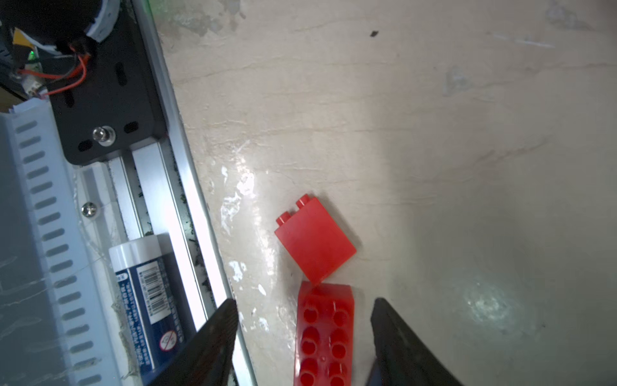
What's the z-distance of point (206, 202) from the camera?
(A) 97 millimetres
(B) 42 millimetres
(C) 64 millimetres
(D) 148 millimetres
D
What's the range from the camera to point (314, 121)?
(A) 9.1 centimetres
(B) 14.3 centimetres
B
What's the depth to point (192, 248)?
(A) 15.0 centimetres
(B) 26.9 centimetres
A
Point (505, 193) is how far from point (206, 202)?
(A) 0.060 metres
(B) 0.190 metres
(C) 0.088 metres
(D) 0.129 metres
B
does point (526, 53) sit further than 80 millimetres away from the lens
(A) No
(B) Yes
B
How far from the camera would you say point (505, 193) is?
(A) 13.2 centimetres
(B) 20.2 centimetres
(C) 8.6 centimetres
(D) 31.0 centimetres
A
